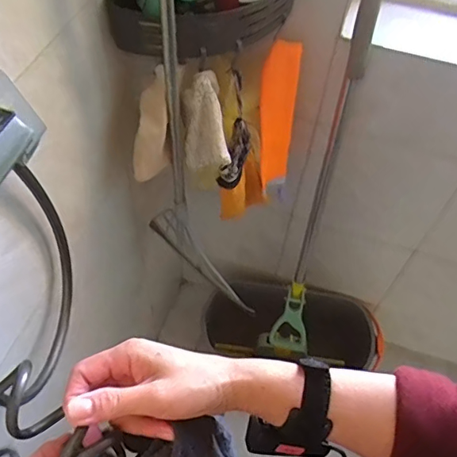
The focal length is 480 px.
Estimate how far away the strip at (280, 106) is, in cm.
81.8
